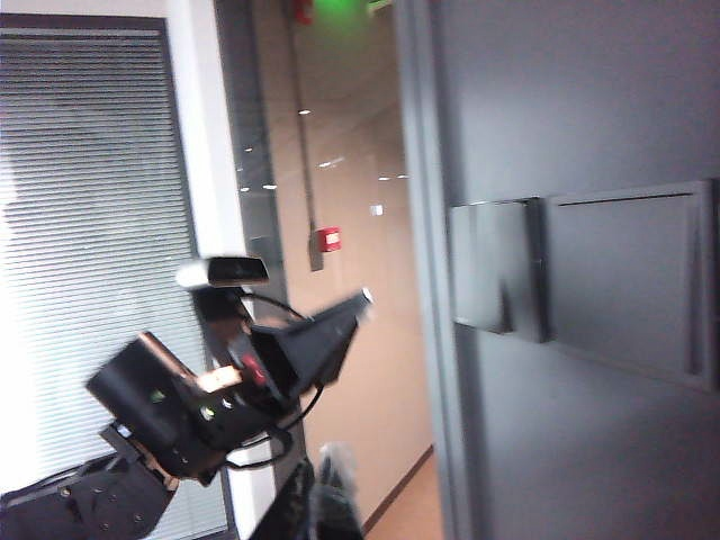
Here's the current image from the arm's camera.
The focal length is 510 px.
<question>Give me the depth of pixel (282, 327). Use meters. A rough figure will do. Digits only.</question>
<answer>0.35</answer>
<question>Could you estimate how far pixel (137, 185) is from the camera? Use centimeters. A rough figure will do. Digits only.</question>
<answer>169</answer>
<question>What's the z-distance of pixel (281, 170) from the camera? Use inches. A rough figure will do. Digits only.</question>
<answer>69</answer>
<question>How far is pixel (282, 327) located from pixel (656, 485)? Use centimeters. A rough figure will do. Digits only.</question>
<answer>23</answer>
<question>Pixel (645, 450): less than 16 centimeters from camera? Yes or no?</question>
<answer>no</answer>
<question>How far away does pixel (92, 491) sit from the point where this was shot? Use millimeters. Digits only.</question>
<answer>376</answer>
